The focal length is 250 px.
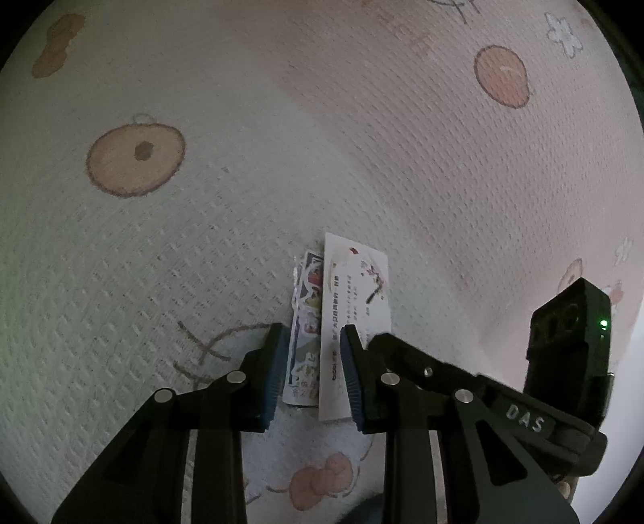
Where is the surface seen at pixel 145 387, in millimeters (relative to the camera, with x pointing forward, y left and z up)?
(76, 73, -49)

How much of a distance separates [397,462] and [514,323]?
34.9 centimetres

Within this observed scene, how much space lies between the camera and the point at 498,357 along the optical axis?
276 mm

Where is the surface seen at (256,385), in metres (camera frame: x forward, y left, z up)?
(0.071, 0.020, -0.037)

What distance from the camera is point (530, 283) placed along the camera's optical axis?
23.9 cm

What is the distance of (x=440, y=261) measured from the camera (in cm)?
22.0

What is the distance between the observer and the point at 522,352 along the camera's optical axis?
0.977 feet

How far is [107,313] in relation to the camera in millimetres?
75

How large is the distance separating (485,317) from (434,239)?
0.13 meters

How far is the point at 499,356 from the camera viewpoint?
27.8cm

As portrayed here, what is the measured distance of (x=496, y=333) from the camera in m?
0.27

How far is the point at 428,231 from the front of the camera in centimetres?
21.2
